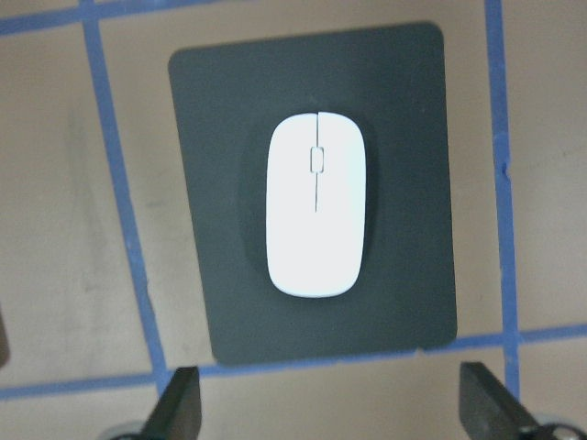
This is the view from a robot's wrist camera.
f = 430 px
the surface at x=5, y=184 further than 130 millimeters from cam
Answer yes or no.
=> yes
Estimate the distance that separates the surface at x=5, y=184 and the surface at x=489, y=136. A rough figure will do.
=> 306 millimeters
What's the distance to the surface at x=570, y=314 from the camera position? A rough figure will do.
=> 283 millimeters
